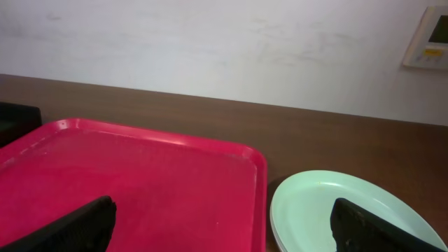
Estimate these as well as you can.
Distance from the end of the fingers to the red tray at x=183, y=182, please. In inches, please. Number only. 10.3
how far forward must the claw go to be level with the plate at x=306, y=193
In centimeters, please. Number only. 18.8
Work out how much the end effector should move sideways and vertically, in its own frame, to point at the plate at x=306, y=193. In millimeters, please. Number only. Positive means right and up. [+123, -156]
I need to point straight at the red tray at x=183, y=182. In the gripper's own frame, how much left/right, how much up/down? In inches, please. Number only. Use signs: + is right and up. [-2.4, -5.9]
